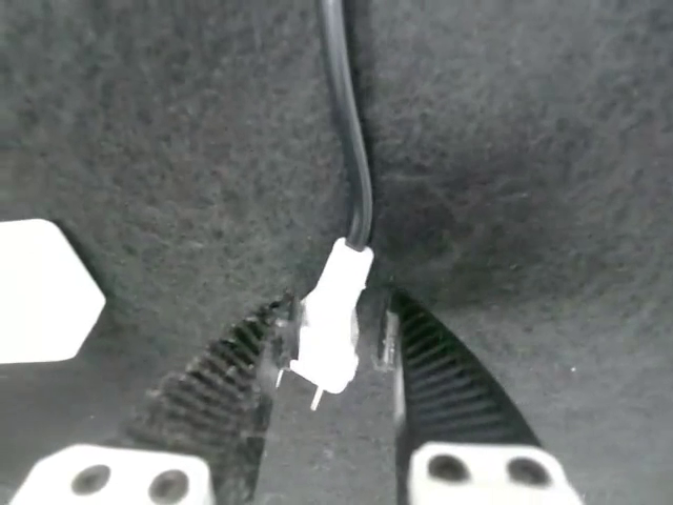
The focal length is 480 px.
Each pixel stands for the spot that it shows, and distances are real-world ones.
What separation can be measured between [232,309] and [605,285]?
0.302 ft

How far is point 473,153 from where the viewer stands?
0.301 ft

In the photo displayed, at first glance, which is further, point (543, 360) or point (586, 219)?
point (543, 360)

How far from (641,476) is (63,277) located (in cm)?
21.7

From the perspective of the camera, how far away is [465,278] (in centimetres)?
11.4

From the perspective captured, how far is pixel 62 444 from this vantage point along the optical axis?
0.18 meters

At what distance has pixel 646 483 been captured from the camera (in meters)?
0.19

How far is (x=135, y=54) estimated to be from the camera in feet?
0.27

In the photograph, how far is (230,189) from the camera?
9.9 cm

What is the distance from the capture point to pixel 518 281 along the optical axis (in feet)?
0.38

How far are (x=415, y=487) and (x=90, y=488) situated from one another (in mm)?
51

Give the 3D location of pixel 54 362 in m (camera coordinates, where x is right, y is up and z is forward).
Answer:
(-0.084, -0.035, 0.145)

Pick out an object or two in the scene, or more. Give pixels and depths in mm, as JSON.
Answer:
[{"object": "white two-prong plug", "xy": [337, 305], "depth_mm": 116}, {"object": "socket", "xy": [43, 289], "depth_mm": 122}]

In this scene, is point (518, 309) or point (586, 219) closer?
point (586, 219)

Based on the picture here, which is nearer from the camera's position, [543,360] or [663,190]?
[663,190]

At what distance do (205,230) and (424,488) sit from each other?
68 mm

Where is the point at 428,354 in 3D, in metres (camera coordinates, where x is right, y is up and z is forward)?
(0.021, -0.023, 0.103)

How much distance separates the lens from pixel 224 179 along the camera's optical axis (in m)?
0.10
